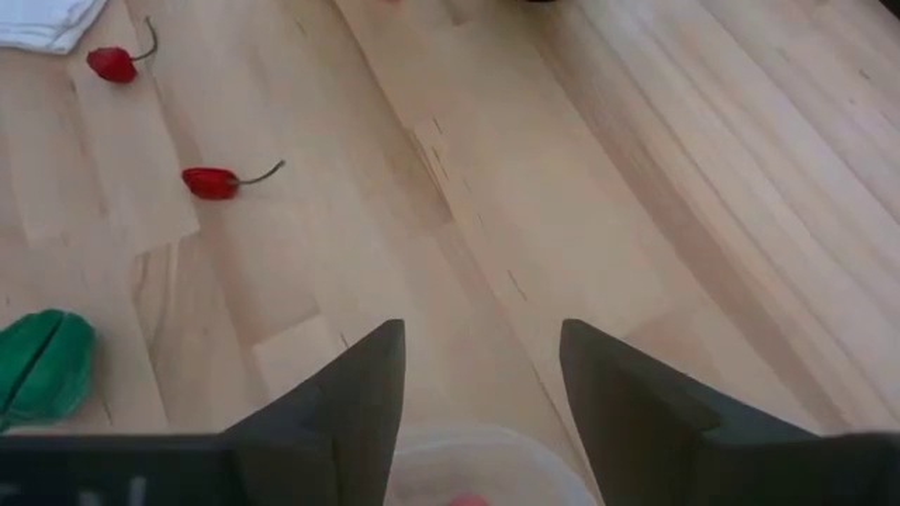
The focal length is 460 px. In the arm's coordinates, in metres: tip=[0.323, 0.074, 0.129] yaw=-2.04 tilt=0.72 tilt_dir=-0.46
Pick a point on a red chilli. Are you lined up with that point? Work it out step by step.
Red chilli: pixel (110, 61)
Where the gripper would land, going straight down: (466, 385)
Gap right in the image ≈ -0.229 m
Gap up in the image ≈ 0.199 m
Image right, in the arm's axes = (cos(yaw), sin(yaw)) = (cos(-2.04), sin(-2.04)) = (-0.452, -0.892)
Image up, in the arm's axes = (-sin(yaw), cos(yaw)) = (0.892, -0.452)
Move = gap right * image right + gap up * image up = -0.229 * (-0.452, -0.892) + 0.199 * (0.892, -0.452) = (0.281, 0.114) m
Goal = tip + move = (0.323, 0.074) + (0.281, 0.114) = (0.604, 0.188) m
Distance to move = sqrt(0.281^2 + 0.114^2) = 0.303 m
Lined up (within 0.02 m)? 0.303 >= 0.02, so no
